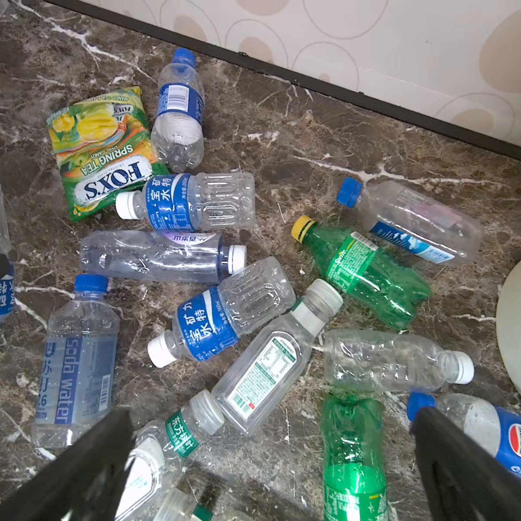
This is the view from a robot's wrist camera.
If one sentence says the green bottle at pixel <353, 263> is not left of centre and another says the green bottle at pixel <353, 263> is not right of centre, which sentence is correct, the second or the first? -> the first
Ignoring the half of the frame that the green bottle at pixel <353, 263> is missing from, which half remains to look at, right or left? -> right
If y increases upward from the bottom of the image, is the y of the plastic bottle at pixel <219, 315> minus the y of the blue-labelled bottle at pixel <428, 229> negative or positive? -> negative
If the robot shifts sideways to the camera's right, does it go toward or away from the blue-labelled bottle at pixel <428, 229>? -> toward
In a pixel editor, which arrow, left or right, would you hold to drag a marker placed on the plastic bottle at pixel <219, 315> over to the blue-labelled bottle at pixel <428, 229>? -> right
